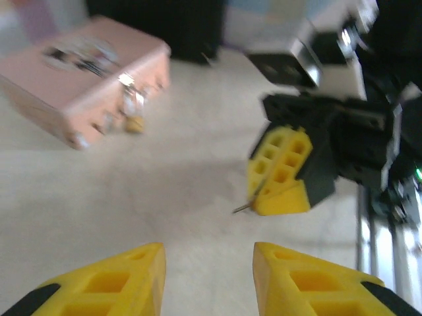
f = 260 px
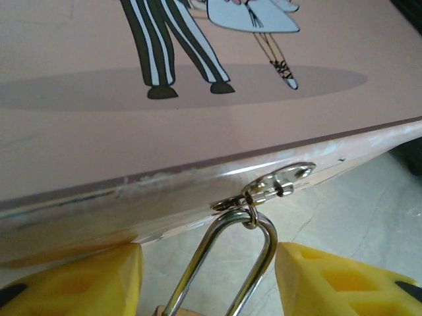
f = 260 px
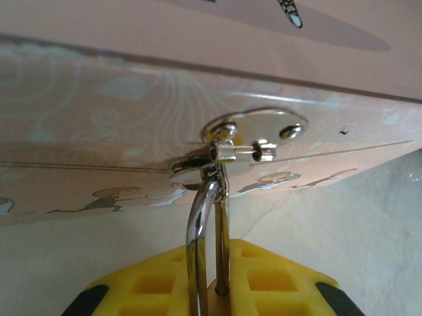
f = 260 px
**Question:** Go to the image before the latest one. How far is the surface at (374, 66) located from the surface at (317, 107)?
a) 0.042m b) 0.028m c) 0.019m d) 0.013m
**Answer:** a) 0.042m

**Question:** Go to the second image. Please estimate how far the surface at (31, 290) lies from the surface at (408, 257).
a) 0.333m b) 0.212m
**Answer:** b) 0.212m

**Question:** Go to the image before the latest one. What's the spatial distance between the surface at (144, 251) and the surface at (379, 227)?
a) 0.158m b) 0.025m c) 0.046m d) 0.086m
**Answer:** a) 0.158m

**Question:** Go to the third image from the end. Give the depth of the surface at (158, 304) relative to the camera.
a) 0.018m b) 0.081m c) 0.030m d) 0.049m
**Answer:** b) 0.081m

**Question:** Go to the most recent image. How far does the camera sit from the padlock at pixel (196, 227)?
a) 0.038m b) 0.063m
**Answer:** b) 0.063m

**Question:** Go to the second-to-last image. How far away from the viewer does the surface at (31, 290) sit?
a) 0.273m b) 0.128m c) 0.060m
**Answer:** c) 0.060m

